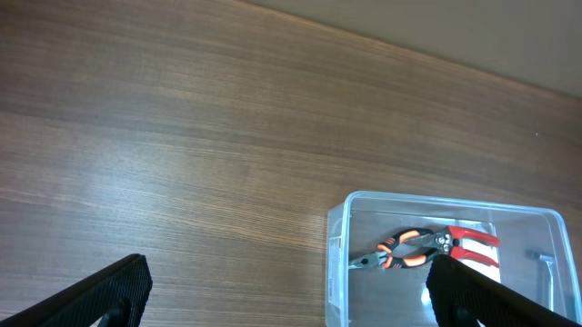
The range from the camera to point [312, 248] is 41.5 cm.
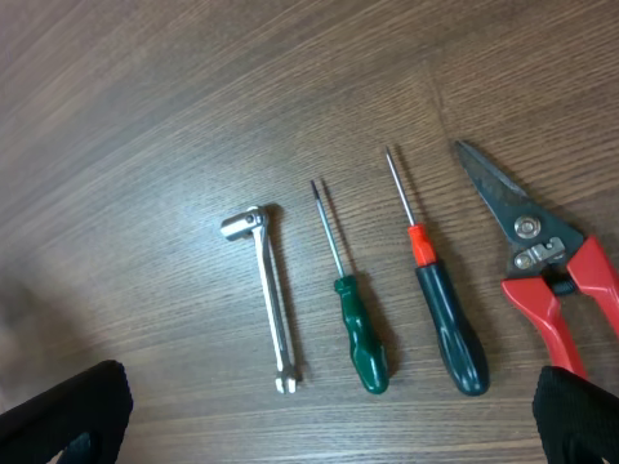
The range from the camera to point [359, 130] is 25.9 cm.
